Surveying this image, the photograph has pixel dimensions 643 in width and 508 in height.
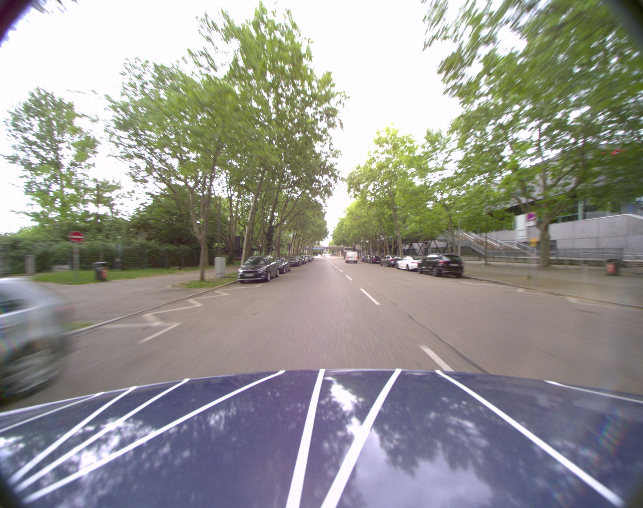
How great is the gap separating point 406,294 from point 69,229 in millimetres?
26253

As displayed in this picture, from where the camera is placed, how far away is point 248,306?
766cm

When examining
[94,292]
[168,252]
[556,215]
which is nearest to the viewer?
[94,292]

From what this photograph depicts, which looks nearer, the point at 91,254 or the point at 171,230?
the point at 91,254

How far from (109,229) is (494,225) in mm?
40448

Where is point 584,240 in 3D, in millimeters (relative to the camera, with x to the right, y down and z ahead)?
(37161, -2248, 32052)

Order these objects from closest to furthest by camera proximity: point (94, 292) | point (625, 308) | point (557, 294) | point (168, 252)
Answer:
point (625, 308) < point (557, 294) < point (94, 292) < point (168, 252)

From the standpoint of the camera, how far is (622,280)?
11.4 metres

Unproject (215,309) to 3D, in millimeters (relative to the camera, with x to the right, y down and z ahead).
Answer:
(-3482, 1722, 7339)

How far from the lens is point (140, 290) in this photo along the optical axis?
36.5 ft

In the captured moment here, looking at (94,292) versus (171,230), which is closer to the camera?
(94,292)

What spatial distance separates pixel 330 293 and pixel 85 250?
18.9 metres

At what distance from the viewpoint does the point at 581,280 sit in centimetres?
1178

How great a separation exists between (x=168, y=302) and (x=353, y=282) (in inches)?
317

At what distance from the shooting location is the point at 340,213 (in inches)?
2903

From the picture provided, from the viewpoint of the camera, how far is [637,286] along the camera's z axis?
990cm

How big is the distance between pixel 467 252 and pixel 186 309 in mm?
47251

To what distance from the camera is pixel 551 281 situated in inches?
462

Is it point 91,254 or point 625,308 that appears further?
point 91,254

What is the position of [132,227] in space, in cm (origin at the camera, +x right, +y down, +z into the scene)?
(-1780, -275, 2108)

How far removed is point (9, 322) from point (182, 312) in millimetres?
4665

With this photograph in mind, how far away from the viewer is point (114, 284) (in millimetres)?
12423

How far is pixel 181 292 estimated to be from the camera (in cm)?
1081
